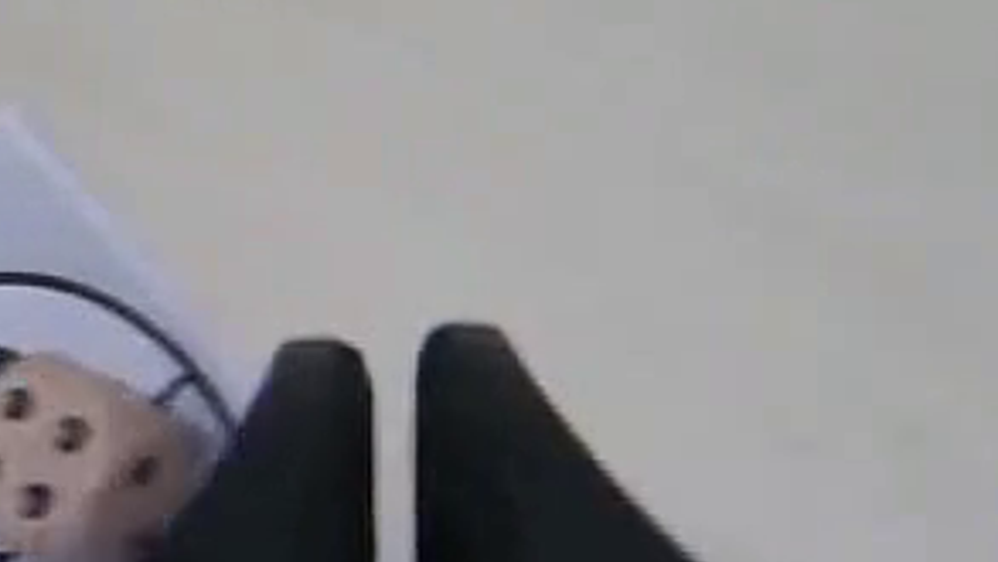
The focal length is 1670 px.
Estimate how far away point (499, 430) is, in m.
0.098
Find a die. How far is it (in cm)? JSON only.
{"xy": [80, 471], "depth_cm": 26.4}
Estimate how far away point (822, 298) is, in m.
0.266
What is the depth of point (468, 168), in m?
0.294
